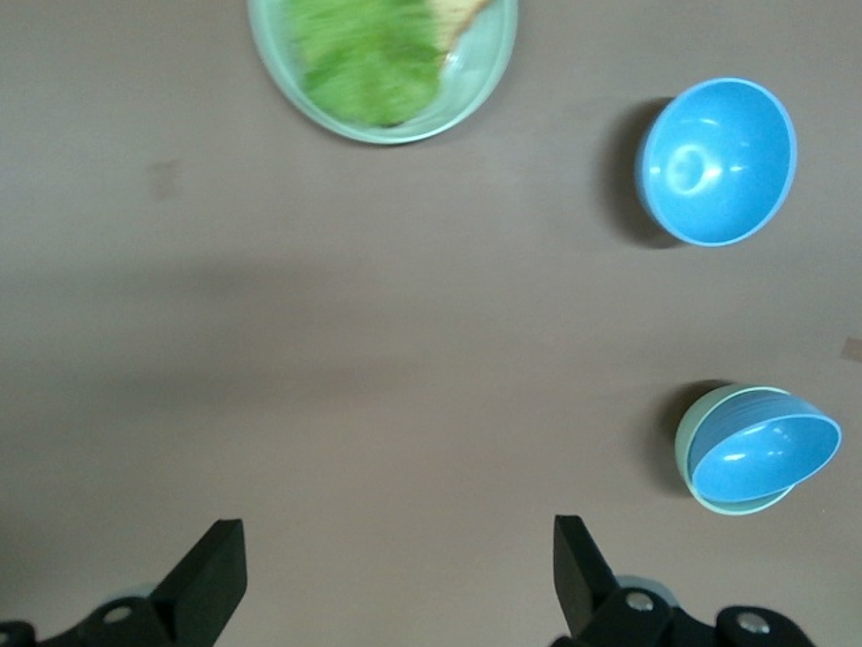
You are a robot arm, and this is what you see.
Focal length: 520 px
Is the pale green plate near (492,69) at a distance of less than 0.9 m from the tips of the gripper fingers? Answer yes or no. yes
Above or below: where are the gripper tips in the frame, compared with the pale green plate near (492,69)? below
